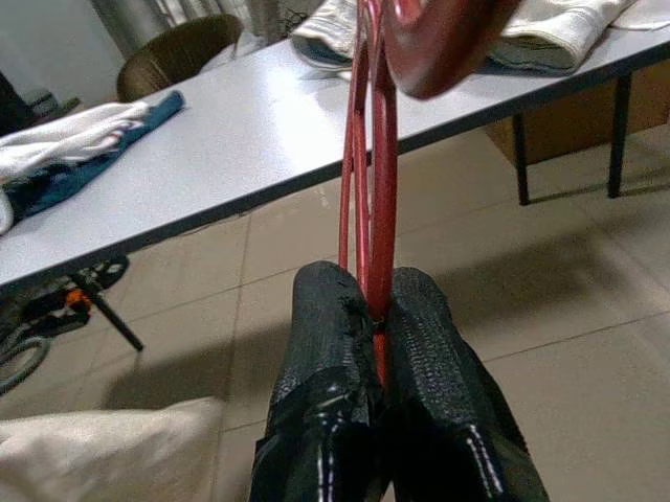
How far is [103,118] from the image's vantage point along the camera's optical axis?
2.176 feet

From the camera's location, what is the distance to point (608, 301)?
3.059 feet

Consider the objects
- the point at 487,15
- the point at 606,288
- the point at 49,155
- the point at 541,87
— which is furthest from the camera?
the point at 606,288

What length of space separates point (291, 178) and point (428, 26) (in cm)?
32.6

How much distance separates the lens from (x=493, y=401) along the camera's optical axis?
0.060 metres

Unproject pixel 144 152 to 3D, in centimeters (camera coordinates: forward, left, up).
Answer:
(61.4, 27.3, 13.9)

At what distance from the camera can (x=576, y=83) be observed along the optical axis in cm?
36.4

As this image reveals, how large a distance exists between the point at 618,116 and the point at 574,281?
1.350 feet

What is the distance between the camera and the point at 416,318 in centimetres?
7.2

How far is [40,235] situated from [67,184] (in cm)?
10.5

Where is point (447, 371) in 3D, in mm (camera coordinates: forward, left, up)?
(61, -16, -18)

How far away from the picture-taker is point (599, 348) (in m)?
0.869

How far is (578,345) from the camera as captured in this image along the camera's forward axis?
888mm

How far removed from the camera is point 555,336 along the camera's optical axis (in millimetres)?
920

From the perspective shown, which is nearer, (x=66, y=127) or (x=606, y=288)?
(x=66, y=127)

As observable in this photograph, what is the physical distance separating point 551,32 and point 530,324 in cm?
75.7

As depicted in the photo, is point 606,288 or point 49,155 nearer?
point 49,155

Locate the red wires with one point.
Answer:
[372, 188]
